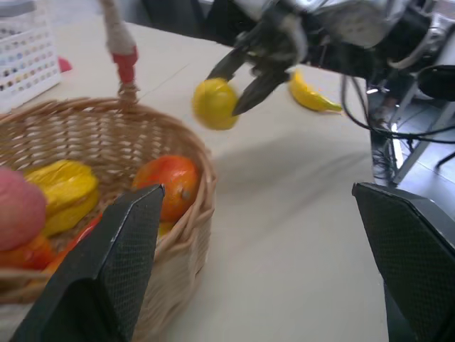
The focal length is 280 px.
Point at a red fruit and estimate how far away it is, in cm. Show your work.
Position in the image: (23, 201)
Edges: (23, 177), (23, 244)
Apparent size = 244 − 177 = 67 px
True size ≈ 5.0 cm
Depth = focal length × true size ÷ apparent size = 280 × 5.0 ÷ 67 = 20.9 cm
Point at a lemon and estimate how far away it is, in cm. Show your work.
Position in the image: (215, 99)
Edges: (193, 104), (235, 104)
Apparent size = 235 − 193 = 42 px
True size ≈ 4.6 cm
Depth = focal length × true size ÷ apparent size = 280 × 4.6 ÷ 42 = 30.7 cm
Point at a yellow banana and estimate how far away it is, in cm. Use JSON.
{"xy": [311, 100], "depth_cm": 52.6}
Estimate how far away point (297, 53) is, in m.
0.27
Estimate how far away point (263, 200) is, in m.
0.33
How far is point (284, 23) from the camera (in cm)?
25.1
